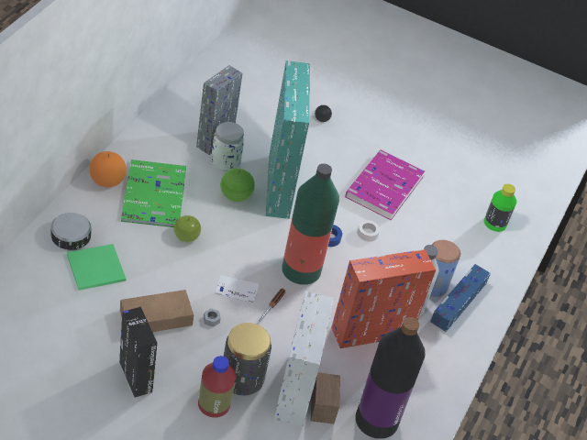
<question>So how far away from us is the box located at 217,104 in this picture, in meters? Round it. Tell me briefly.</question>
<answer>Roughly 2.6 m.</answer>
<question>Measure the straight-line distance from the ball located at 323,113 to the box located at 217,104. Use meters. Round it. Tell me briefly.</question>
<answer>~0.3 m</answer>
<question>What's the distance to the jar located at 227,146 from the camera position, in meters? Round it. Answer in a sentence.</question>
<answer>The jar located at 227,146 sits about 2.6 m away.</answer>
